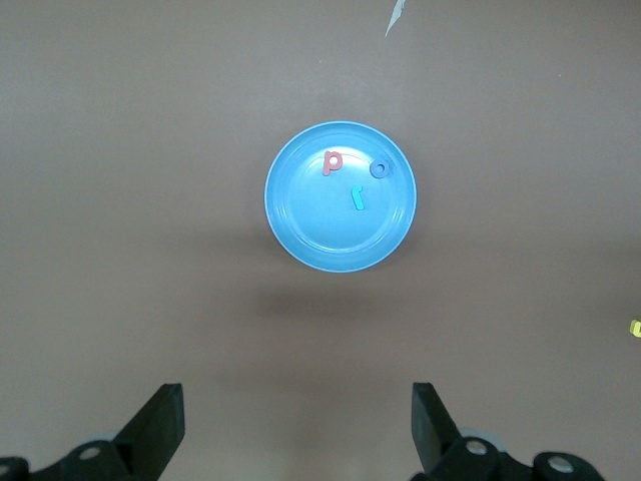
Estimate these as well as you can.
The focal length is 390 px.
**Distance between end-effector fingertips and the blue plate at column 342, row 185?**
About 389 mm.

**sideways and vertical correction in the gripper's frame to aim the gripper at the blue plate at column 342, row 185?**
Right by 34 mm, up by 110 mm.

